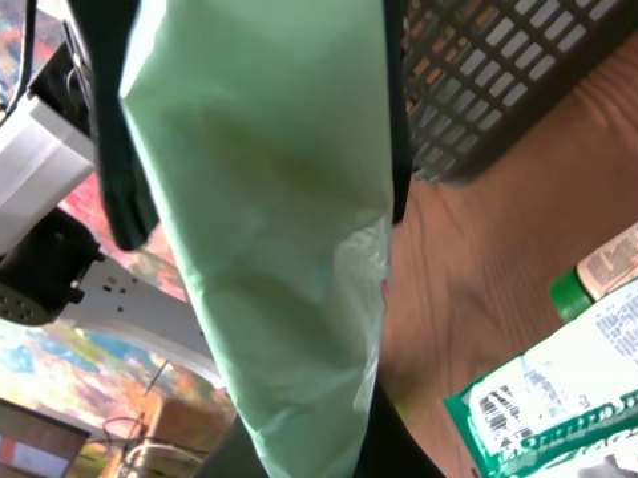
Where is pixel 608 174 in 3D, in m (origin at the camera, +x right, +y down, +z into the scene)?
(0.261, -0.058, 0.390)

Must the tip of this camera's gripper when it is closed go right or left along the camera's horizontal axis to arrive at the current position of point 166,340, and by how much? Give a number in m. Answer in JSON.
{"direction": "left", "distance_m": 0.150}

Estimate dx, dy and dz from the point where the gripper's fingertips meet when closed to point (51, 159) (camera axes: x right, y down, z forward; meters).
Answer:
(-0.159, -0.082, 0.160)

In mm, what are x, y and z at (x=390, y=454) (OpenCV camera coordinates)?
(9, 28, 57)

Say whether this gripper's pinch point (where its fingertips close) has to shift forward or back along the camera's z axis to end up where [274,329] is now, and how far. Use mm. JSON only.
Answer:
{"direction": "back", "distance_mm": 39}

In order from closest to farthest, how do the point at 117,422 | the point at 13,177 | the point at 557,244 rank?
1. the point at 13,177
2. the point at 557,244
3. the point at 117,422

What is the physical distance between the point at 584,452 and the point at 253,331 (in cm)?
29.3

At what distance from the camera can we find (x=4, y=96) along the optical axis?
2.904 feet

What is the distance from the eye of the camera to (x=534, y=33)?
0.430 meters

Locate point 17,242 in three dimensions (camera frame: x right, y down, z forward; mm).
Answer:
(-232, 3, 325)

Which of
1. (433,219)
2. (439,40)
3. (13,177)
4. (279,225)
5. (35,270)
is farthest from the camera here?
(433,219)

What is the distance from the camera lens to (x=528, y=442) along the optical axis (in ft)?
0.958

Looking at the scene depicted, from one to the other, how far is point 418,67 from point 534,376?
31.7cm

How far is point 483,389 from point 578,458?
0.076m

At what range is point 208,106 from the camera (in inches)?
1.89

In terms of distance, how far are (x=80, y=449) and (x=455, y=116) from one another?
4.985 ft

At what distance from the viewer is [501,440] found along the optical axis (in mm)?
309

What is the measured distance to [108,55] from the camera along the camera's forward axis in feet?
0.274

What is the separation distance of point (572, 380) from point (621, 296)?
0.062m

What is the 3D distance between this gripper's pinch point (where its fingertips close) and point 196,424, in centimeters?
167.6

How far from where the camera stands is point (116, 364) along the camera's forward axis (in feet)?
4.886

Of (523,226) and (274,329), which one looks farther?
(523,226)

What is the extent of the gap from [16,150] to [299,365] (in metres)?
0.271

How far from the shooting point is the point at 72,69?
0.687 ft

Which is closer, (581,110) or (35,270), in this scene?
(35,270)

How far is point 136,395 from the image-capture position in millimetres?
1601

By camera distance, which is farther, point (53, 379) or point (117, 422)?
point (117, 422)
